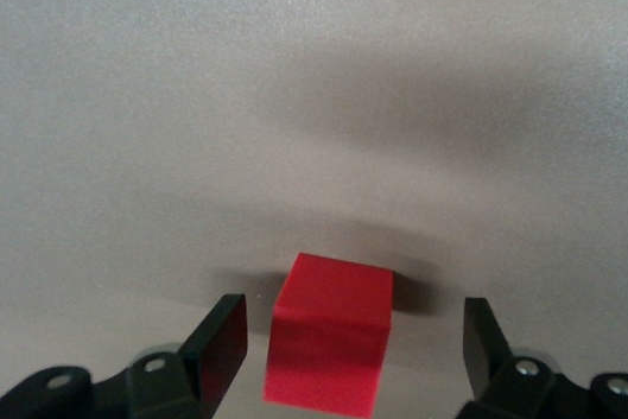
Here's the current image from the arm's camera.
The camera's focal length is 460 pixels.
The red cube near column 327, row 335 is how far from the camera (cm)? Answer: ~13.3 cm.
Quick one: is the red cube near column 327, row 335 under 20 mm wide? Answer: No.
